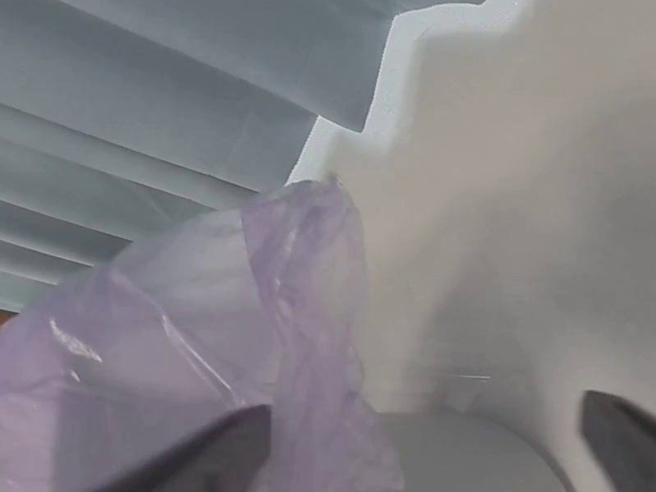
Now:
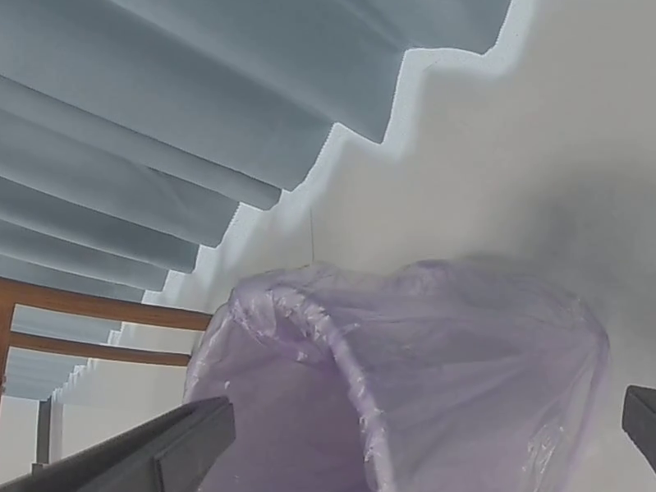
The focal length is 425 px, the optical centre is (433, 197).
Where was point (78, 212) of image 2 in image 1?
[61, 226]
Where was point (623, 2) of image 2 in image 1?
out of view
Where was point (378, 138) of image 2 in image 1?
[358, 125]
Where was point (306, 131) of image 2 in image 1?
[280, 124]
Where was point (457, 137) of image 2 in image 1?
[453, 116]
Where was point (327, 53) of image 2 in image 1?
[284, 21]
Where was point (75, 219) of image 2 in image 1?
[59, 234]
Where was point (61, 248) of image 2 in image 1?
[57, 264]
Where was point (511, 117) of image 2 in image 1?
[520, 82]
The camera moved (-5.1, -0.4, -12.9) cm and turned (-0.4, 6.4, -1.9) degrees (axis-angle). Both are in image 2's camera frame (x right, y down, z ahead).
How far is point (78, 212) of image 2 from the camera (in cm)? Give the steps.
Same point in image 1: (61, 226)
Lens distortion: too large to triangulate
Depth ≈ 63.7 cm
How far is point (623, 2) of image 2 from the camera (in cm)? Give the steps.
Same point in image 1: out of view, so can't triangulate
Depth ≈ 41.1 cm
